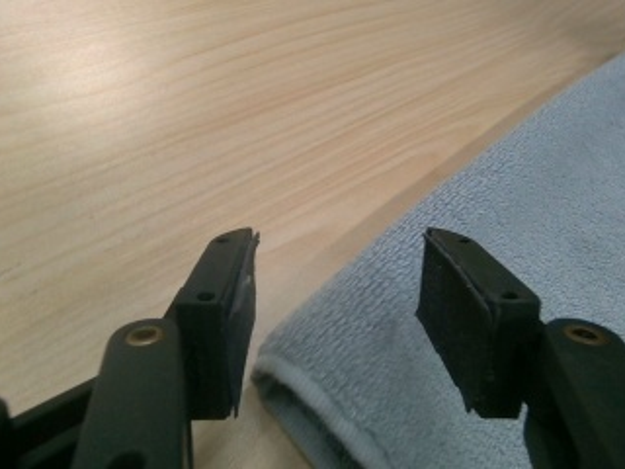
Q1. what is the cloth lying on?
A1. a light wood-grain surface

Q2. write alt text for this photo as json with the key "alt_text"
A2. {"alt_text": "open black gripper fingers above the corner of a blue-grey towel on a pale wooden surface"}

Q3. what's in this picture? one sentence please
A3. a black two-fingered gripper is open over the corner of a blue-grey towel lying on a light wood-grain surface.

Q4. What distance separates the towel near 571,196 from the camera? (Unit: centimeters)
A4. ~21 centimeters

